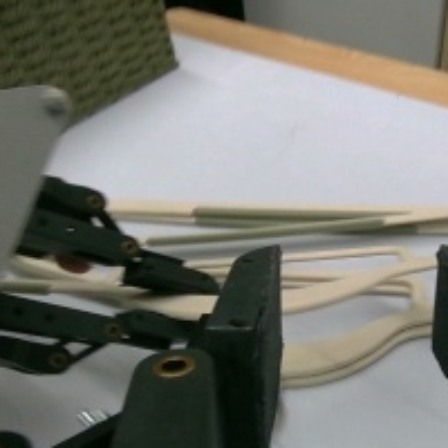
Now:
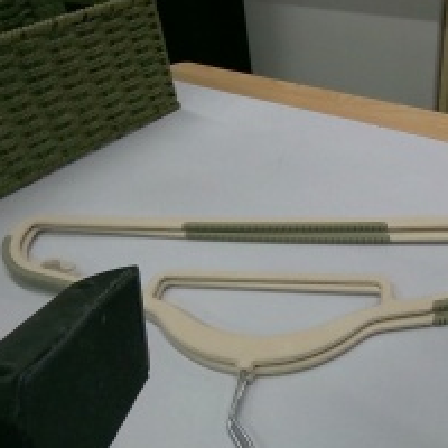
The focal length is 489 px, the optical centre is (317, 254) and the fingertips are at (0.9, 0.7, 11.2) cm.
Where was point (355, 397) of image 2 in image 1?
[389, 413]
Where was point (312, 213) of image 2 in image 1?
[331, 198]
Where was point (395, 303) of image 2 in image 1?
[427, 307]
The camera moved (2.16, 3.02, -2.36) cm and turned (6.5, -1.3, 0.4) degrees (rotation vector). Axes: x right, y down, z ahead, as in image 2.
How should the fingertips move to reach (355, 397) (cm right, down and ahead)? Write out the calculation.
Match in image 1: (389, 413)
Lens distortion: small
Without the rotation = (389, 413) rotated by (-6.5, 1.3, -0.4) degrees = (405, 477)
Disparity in y = 477 - 397 = 80 px
Pixels from centre = 477 - 254 = 223 px
Depth = (focal length · move down - pixels from centre · move ahead) / disparity = (489 · 3.02 - 223 · (-2.36)) / 80 = (1476.78 - (-526.28)) / 80 = 2003.06 / 80 = 25.0 cm
Right of the camera = (x - centre x) · depth / focal length = (355 - 317) · 25.0 / 489 = 1.9 cm
Down from the camera = (y - centre y) · depth / focal length = (397 - 254) · 25.0 / 489 = 7.3 cm
From the fingertips = (right, down, depth) - fingertips = (1.9, 7.3, 25.0) - (0.9, 0.7, 11.2) = (1.0, 6.6, 13.8) cm
If I closed now, would that point be between the fingertips? no
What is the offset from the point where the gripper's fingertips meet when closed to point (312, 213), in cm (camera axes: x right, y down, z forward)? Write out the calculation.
Match in image 1: (331, 198)
Lens distortion: small
Without the rotation = (331, 198) rotated by (-6.5, 1.3, -0.4) degrees = (342, 254)
Disparity in y = 254 - 213 = 41 px
Pixels from centre = 254 - 254 = 0 px
Depth = (focal length · move down - pixels from centre · move ahead) / disparity = (489 · 3.02 - 0 · (-2.36)) / 41 = (1476.78 - 0) / 41 = 1476.78 / 41 = 36.0 cm
Right of the camera = (x - centre x) · depth / focal length = (312 - 317) · 36.0 / 489 = -0.4 cm
Down from the camera = (y - centre y) · depth / focal length = (213 - 254) · 36.0 / 489 = -3.0 cm
From the fingertips = (right, down, depth) - fingertips = (-0.4, -3.0, 36.0) - (0.9, 0.7, 11.2) = (-1.3, -3.7, 24.8) cm
If I closed now, would that point be between the fingertips? no
